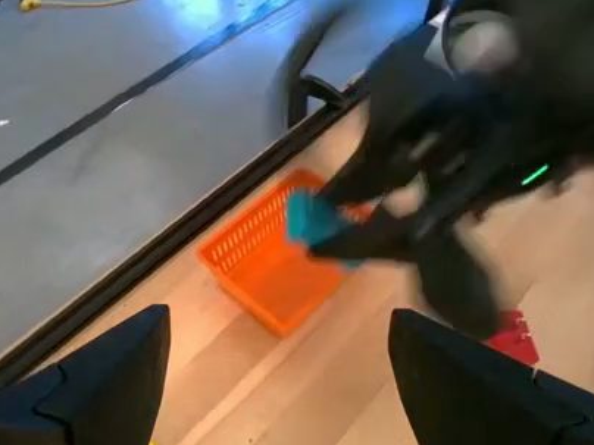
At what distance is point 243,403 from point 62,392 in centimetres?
36.8

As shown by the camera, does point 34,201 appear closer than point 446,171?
No

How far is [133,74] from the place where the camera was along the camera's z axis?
6.879 feet

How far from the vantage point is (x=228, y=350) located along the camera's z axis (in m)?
0.43

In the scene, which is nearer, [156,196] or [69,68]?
[156,196]

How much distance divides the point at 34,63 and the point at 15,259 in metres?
1.13

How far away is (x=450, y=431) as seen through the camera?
0.273 feet

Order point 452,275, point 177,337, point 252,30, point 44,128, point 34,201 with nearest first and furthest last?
point 452,275
point 177,337
point 34,201
point 44,128
point 252,30

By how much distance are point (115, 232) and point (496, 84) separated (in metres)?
1.48

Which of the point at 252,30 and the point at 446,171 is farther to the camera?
the point at 252,30

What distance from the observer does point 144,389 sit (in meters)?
0.08

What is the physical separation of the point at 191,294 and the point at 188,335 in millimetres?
44

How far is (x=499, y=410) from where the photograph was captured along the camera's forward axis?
71 millimetres

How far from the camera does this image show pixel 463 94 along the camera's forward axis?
0.798 feet

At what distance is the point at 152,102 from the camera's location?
78.18 inches

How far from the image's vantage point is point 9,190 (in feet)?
5.38

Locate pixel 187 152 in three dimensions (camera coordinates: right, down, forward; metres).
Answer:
(-0.425, -0.271, 1.807)

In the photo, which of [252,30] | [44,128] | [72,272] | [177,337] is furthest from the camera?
[252,30]

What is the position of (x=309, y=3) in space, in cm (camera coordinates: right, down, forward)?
(5.3, -112.3, 251.6)

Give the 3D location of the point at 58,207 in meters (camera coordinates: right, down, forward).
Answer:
(-0.853, -0.054, 1.605)

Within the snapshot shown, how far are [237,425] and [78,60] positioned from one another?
7.250 ft

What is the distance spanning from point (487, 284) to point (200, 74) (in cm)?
206.4

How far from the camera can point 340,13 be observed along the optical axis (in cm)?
240.9
